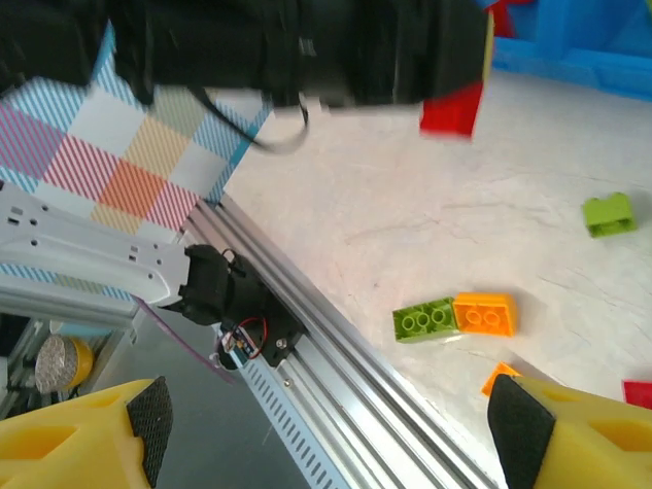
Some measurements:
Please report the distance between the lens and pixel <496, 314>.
~346 millimetres
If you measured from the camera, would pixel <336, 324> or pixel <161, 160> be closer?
pixel <336, 324>
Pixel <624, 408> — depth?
~72 millimetres
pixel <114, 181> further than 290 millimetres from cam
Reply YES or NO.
YES
